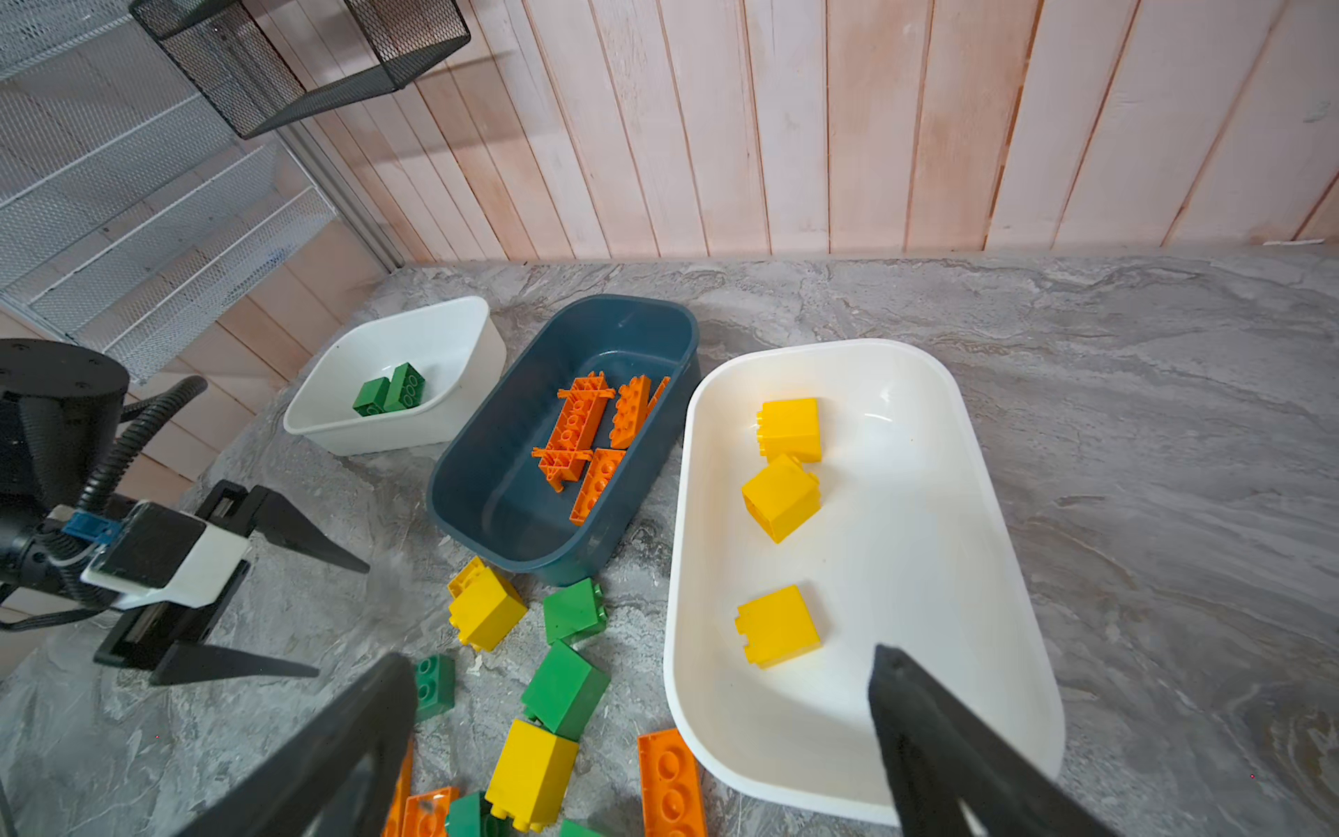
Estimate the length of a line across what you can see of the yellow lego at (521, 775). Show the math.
Real size ≈ 4.2 cm
Edges: (496, 766), (565, 792)
Size in the image = sqrt((565 - 496)^2 + (792 - 766)^2) = 74 px
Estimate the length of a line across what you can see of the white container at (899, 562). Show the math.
Real size ≈ 17.2 cm
Edges: (667, 634), (1007, 534)
Size in the image = sqrt((1007 - 667)^2 + (634 - 534)^2) = 354 px
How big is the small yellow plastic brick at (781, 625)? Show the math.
Real size ≈ 3.9 cm
Edges: (748, 640), (809, 614)
Size in the image = sqrt((809 - 748)^2 + (640 - 614)^2) = 66 px
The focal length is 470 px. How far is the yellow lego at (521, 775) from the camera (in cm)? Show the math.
Depth = focal length * real size / size in the image = 470 * 4.2 / 74 = 26.7 cm
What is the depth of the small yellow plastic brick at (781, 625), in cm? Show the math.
Depth = focal length * real size / size in the image = 470 * 3.9 / 66 = 27.8 cm
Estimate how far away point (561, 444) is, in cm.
42.2
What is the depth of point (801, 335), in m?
0.43
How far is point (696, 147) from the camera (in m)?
0.50
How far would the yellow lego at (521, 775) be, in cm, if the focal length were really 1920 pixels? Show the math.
Depth = focal length * real size / size in the image = 1920 * 4.2 / 74 = 109.0 cm
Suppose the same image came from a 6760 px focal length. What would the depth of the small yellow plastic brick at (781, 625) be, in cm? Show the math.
Depth = focal length * real size / size in the image = 6760 * 3.9 / 66 = 399.5 cm
